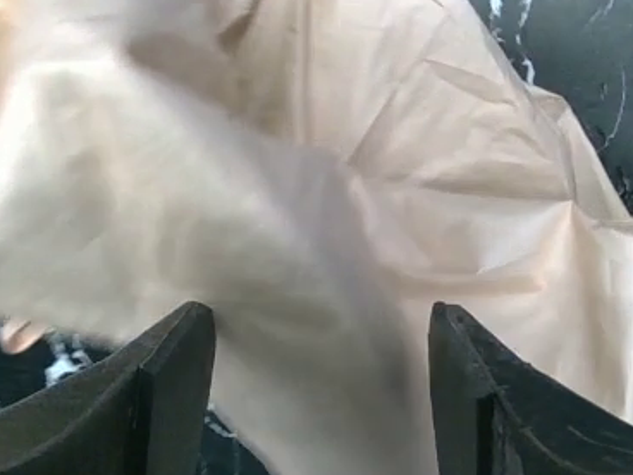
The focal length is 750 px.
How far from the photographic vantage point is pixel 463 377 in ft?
0.34

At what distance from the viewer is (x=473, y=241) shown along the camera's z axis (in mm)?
190

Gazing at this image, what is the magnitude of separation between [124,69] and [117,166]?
0.055 ft

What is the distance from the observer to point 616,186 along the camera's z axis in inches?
10.77

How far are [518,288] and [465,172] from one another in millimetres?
38

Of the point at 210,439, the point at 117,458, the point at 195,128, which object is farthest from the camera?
the point at 210,439

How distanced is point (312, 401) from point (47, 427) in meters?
0.08

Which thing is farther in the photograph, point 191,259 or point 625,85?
point 625,85

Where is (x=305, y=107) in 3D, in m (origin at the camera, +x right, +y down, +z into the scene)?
(-0.003, -0.037, 0.213)

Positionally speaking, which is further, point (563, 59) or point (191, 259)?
point (563, 59)

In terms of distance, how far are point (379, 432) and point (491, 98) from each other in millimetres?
103

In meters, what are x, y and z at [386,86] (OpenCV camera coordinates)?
(0.020, -0.043, 0.211)

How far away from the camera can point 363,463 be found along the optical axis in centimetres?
16.1

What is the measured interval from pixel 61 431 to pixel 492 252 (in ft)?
0.42

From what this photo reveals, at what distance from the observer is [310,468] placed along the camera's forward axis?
16.3cm

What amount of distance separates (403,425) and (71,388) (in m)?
0.08

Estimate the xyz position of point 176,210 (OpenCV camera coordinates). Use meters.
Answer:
(-0.025, -0.005, 0.133)

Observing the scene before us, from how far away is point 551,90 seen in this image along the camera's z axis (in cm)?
26.9

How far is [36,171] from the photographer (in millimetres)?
127

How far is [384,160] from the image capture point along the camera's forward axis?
208 mm

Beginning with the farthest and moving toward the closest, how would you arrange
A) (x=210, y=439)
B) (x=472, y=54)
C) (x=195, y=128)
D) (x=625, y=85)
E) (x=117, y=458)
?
(x=210, y=439)
(x=625, y=85)
(x=472, y=54)
(x=195, y=128)
(x=117, y=458)

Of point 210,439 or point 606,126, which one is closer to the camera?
point 606,126

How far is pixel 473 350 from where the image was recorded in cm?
11.1
